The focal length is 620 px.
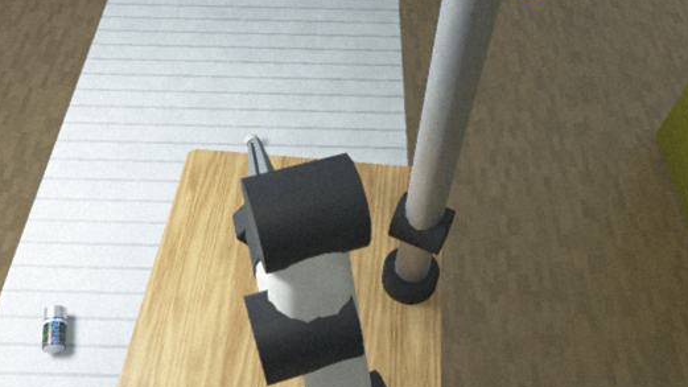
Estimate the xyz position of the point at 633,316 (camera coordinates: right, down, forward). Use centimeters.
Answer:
(67.1, 28.5, 143.3)

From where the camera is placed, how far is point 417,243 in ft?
2.137

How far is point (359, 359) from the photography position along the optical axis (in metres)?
0.507

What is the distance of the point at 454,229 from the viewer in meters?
1.567

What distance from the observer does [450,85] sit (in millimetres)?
478

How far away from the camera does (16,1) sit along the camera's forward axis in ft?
6.799

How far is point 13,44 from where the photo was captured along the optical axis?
1.948m

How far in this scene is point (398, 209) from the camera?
64.9 centimetres

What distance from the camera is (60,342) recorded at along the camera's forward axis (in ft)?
2.266

